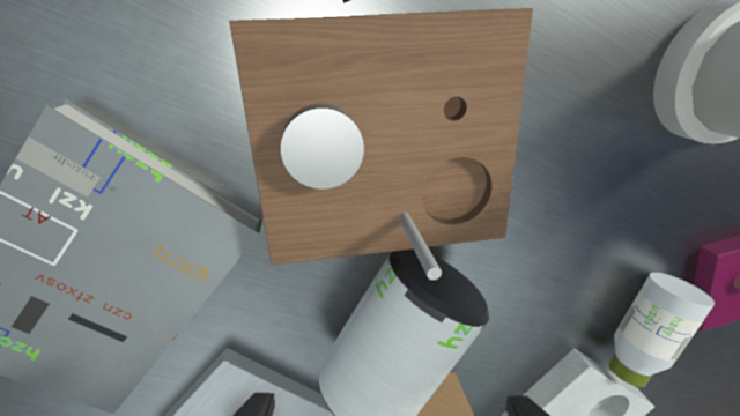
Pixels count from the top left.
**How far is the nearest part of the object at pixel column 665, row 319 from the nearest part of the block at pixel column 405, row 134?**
6.2in

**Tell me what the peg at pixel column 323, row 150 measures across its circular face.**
1.6in

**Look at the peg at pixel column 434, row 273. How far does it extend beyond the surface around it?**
2.3in

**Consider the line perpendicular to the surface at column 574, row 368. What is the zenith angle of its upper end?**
90°

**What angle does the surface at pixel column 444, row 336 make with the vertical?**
87°

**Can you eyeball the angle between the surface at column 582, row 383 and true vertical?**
89°

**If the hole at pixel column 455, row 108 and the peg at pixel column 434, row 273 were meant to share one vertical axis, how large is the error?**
2.6in

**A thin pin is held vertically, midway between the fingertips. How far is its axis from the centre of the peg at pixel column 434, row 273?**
1.4in

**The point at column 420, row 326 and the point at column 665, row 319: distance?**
8.5in

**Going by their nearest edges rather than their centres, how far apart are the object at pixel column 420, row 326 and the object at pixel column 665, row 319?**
6.0in

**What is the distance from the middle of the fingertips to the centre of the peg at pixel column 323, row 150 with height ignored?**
2.6in

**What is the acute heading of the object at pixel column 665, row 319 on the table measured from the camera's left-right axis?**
77°

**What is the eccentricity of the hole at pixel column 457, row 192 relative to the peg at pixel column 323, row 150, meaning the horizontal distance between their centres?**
3.3in

